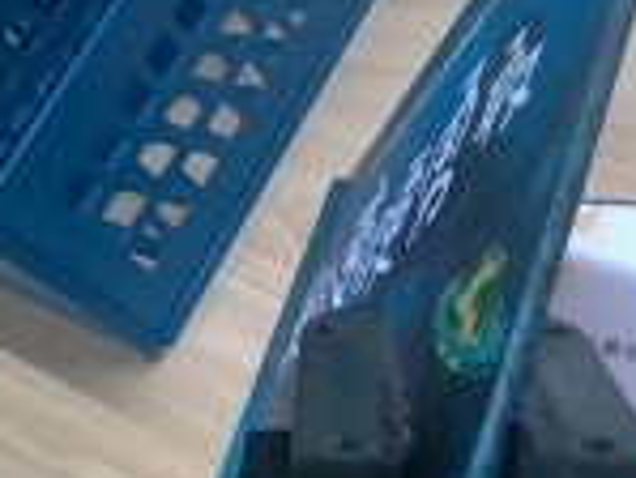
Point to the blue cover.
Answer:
(522,138)

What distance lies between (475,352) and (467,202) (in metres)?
0.045

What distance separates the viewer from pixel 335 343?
10.3 cm

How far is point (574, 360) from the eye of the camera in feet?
0.297

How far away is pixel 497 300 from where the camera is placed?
91 mm

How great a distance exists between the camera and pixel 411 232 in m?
0.168

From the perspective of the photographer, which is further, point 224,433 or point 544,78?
point 224,433

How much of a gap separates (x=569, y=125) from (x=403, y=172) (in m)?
0.101

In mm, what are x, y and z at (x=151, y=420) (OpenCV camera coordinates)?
(-57, 63, 320)

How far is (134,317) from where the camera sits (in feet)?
1.047

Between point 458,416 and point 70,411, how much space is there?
280 millimetres

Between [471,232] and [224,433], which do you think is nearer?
[471,232]

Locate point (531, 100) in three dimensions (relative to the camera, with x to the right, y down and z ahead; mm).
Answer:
(27, -17, 119)

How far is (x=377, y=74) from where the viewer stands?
0.352 m

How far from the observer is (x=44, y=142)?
11.01 inches

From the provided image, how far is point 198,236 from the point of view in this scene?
0.334 m

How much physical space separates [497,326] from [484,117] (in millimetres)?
67

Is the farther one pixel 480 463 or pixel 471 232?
pixel 471 232
